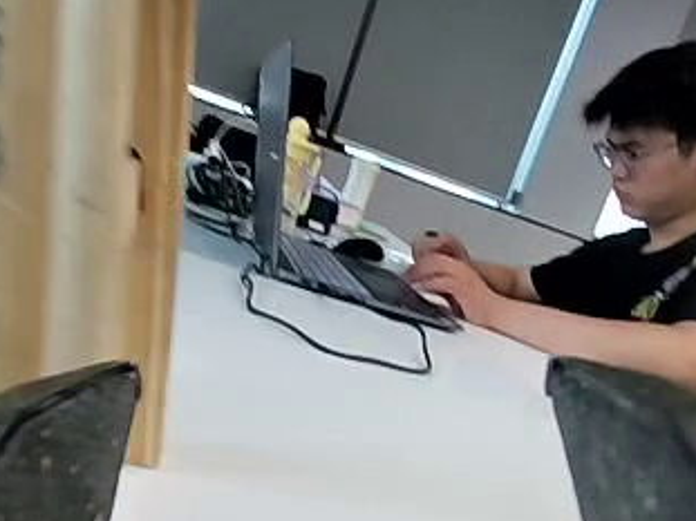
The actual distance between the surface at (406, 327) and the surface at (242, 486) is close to 0.482 meters.
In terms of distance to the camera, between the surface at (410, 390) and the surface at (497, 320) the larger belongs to the surface at (497, 320).
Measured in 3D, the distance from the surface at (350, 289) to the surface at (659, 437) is 0.714 meters.
